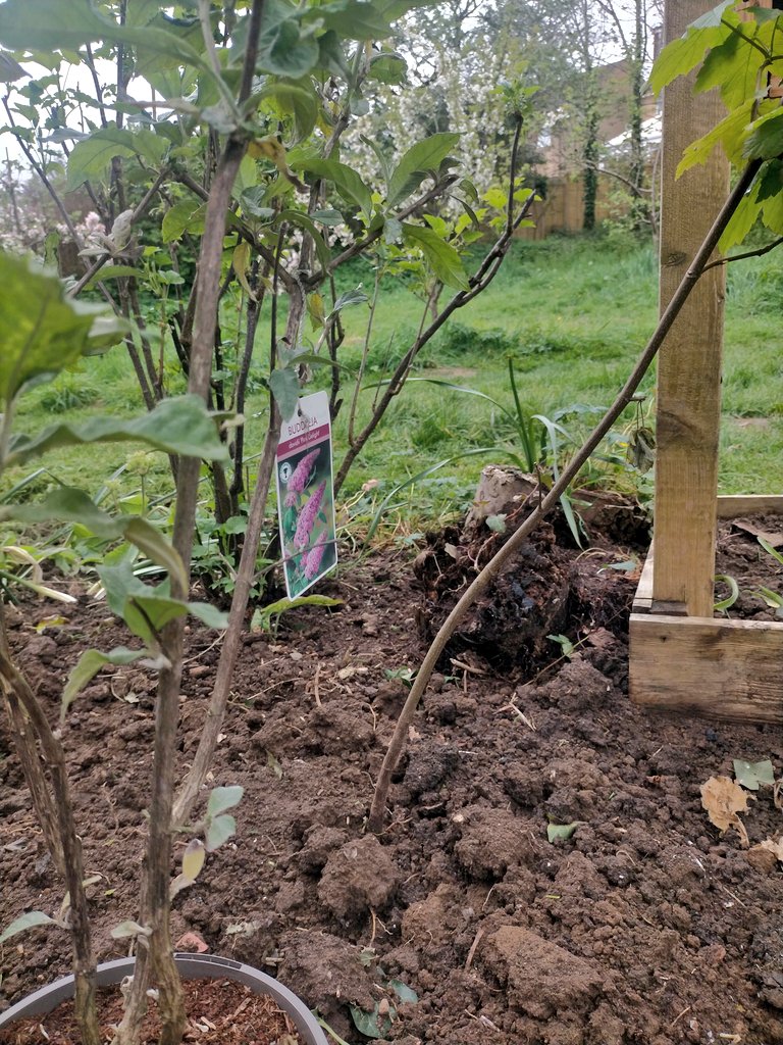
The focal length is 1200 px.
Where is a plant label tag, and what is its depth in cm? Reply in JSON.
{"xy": [306, 494], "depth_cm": 97.0}
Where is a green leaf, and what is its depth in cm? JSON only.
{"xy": [148, 430], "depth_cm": 50.8}
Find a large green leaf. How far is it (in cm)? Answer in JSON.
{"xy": [110, 147], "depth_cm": 68.1}
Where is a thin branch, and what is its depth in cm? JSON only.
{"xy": [551, 499], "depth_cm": 76.6}
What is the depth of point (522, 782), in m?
0.920
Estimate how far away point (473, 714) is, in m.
1.027
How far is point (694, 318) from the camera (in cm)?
98.0
